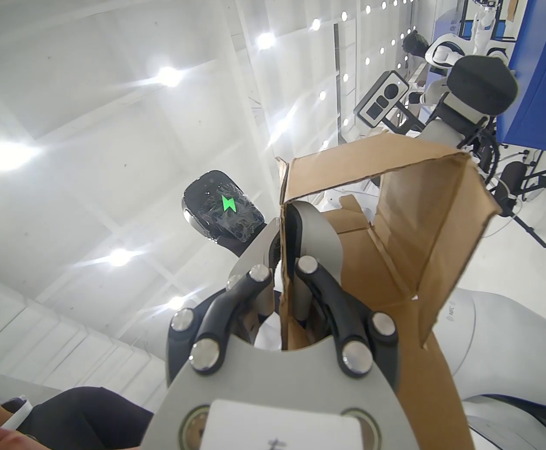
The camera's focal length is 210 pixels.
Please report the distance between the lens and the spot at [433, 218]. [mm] 105 mm.
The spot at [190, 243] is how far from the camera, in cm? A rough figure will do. 366 cm.
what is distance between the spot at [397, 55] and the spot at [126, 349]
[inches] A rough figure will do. 382 in.
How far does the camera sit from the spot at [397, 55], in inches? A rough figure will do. 216 in.
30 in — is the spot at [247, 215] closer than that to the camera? Yep.
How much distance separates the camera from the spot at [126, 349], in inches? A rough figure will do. 134 in.
